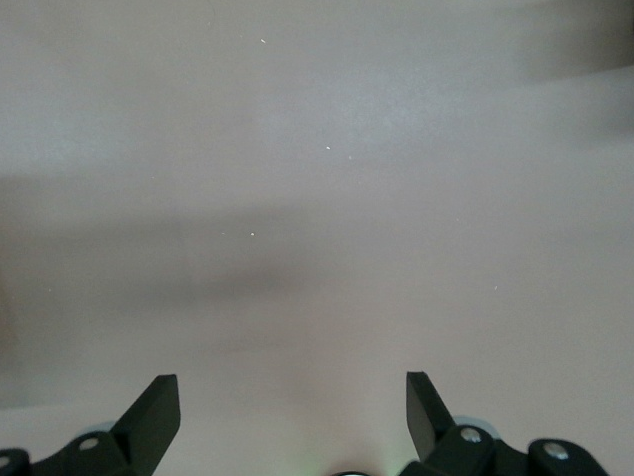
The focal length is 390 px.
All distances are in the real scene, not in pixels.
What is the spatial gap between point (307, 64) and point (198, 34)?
157 millimetres

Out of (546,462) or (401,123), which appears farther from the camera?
(401,123)

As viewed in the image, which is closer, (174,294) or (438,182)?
(438,182)

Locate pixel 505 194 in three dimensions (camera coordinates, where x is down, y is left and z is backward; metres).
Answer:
(-0.066, -0.284, -0.579)

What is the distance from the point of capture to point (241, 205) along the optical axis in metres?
0.59

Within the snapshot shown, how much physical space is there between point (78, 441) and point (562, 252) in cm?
66.6

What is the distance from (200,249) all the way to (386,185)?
0.30 meters

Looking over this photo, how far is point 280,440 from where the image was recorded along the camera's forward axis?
2.221 ft

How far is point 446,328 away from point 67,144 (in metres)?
0.65

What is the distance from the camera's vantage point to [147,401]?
0.13 meters

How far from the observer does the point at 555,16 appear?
0.53m

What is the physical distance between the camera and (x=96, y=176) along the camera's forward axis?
0.58 m

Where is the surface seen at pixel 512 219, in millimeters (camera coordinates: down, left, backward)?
(-28, -299, -587)

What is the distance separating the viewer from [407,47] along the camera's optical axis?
21.20 inches

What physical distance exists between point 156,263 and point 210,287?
0.303 ft

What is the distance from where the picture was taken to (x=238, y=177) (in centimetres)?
58.0

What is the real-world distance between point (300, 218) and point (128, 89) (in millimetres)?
310

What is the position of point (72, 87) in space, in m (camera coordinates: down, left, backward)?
(-0.217, 0.353, -0.555)

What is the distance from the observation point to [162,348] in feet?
2.10

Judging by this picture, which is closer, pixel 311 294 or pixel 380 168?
pixel 380 168

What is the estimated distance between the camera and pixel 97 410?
2.191ft
